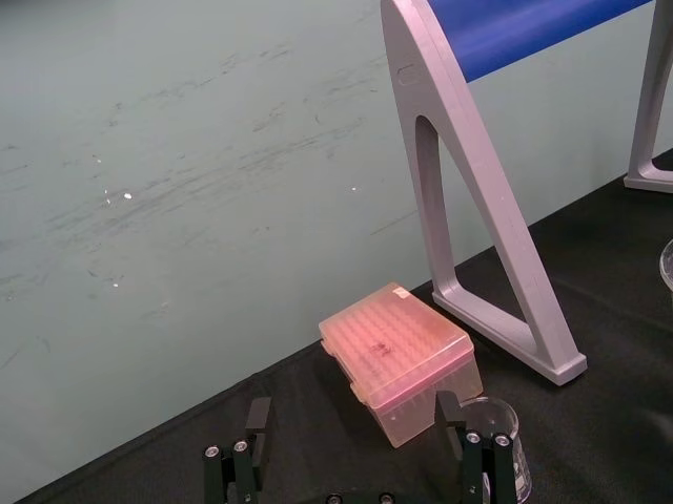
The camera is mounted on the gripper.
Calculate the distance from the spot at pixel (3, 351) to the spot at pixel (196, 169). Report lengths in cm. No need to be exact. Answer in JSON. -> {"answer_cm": 40}
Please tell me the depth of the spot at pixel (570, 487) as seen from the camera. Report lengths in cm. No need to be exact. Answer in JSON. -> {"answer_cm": 21}
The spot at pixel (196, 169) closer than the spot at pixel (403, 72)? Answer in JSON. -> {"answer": false}
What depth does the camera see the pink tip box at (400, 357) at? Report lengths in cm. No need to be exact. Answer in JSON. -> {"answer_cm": 28}
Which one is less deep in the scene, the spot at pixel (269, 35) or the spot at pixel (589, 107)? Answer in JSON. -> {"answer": "spot at pixel (269, 35)"}
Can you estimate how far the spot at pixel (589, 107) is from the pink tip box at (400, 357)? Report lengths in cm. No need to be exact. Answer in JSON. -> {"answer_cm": 76}
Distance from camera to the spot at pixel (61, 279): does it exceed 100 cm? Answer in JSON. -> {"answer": false}
